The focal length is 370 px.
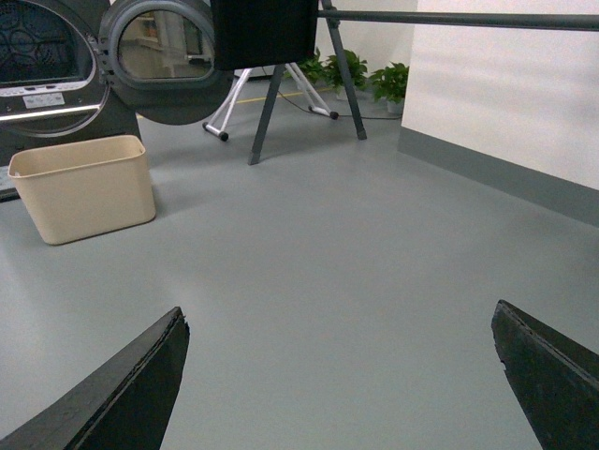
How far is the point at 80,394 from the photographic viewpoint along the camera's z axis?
0.069 metres

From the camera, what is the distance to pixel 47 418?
0.210ft

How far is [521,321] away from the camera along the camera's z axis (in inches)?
3.49

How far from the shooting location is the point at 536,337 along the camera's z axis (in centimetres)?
8.2

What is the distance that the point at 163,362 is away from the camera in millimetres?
85

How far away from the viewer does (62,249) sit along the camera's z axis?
1.081 metres

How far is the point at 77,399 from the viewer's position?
68mm

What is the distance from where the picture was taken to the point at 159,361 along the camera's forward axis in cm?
8.3

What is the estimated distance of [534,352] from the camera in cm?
8.3

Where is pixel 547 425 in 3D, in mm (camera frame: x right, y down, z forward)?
(54, 43, 81)
